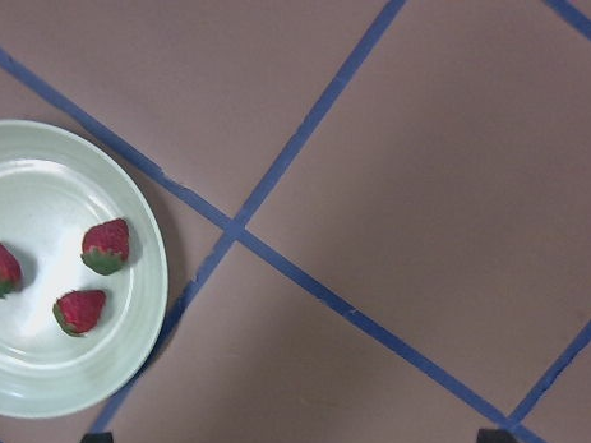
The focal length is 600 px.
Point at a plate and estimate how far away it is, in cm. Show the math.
Pixel: (26, 185)
Edge pixels: (22, 121), (22, 416)
Apparent span = 416 - 121 = 295 px
Physical span ≈ 20.1 cm
Depth = focal length * physical span / apparent span = 600 * 20.1 / 295 = 40.9 cm
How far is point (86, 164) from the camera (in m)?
0.400
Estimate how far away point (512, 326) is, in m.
0.415
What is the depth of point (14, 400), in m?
0.423
